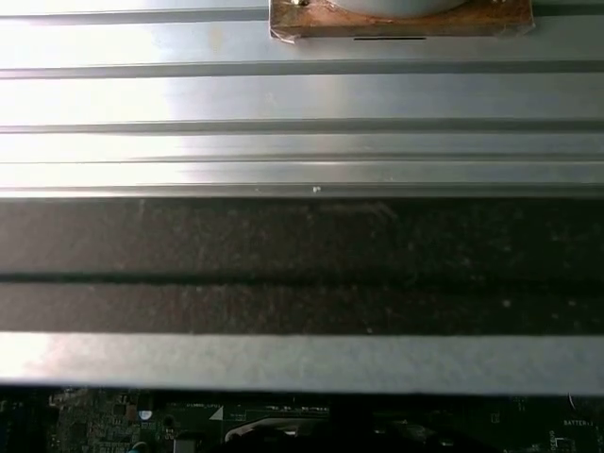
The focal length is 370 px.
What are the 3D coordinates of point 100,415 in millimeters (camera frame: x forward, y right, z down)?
(176, -96, 88)

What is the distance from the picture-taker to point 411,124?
8.83 inches

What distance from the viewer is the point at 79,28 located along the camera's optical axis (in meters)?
0.248

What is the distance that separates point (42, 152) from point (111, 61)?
0.073 meters

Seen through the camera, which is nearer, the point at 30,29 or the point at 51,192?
the point at 51,192

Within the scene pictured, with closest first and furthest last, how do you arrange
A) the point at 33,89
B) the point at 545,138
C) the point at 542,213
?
the point at 542,213 → the point at 545,138 → the point at 33,89

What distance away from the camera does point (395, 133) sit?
224 mm

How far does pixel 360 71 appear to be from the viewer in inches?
9.11

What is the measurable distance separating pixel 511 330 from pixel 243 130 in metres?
0.214

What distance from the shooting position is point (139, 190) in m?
0.226

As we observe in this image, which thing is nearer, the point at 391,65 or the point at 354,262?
the point at 354,262

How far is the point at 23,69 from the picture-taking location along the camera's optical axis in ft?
0.802

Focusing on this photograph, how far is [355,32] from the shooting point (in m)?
0.231

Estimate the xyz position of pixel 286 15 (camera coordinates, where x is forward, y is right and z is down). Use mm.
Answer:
(230, -10, -134)

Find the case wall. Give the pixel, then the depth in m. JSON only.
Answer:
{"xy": [302, 264], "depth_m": 0.035}

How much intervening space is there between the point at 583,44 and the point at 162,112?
0.865ft

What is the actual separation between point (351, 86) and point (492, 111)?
0.086m

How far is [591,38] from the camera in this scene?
8.97 inches
